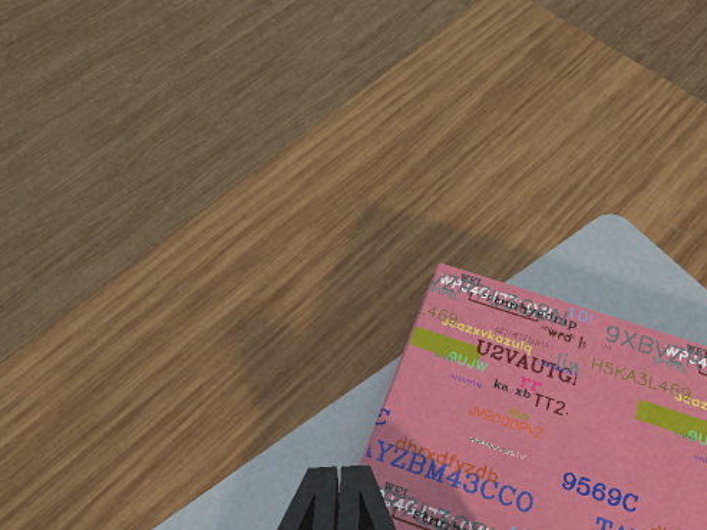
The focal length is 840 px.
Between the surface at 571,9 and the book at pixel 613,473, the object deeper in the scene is the surface at 571,9.
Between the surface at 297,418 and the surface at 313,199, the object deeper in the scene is the surface at 313,199.
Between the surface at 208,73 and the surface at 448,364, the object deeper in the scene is the surface at 208,73.
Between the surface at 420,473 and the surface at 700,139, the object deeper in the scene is the surface at 700,139.
